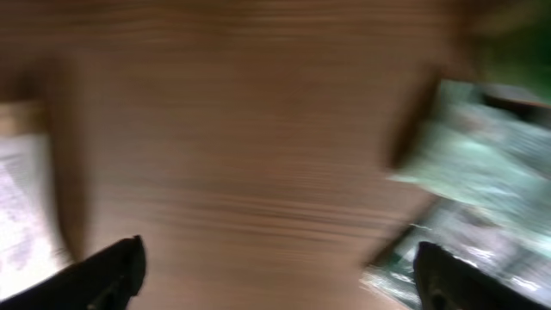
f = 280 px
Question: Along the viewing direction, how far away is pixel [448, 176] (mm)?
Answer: 222 mm

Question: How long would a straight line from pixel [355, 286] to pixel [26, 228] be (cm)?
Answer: 30.1 cm

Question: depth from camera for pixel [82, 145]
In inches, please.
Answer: 10.1 in

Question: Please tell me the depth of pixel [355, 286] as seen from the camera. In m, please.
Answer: 0.260 m

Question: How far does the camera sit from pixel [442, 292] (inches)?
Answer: 3.1 in

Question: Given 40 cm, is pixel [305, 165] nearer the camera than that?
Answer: yes

